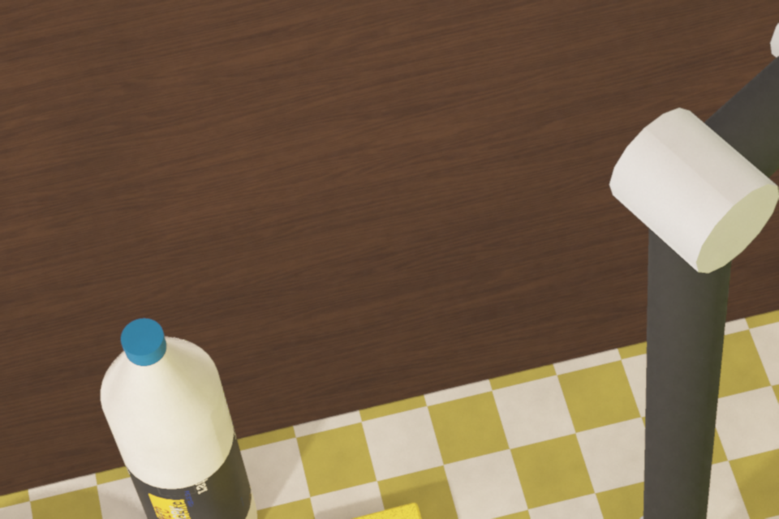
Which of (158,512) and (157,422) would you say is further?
(158,512)

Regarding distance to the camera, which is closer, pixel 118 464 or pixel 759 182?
pixel 759 182

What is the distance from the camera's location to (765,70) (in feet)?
3.539

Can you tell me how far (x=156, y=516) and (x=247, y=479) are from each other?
8.2 cm

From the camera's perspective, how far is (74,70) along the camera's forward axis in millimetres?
2643

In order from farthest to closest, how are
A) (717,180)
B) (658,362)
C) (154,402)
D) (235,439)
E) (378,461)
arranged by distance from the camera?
(378,461), (235,439), (154,402), (658,362), (717,180)

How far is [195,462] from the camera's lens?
1.435m

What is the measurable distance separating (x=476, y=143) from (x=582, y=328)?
31.1cm

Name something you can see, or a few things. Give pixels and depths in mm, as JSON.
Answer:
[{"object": "bottle", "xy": [174, 428], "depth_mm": 1391}]

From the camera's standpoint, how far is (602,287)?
2411 mm

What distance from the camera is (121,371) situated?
138.0 centimetres

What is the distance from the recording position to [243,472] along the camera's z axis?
153.2 centimetres

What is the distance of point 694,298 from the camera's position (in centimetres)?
105.6

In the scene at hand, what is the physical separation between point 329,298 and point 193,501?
3.136ft

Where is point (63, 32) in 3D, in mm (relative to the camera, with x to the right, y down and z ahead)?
(-453, -315, 2679)

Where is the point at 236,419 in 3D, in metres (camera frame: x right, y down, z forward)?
(-0.186, 0.195, 2.344)

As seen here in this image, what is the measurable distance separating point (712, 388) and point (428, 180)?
4.471 ft

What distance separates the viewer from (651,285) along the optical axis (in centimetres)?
107.6
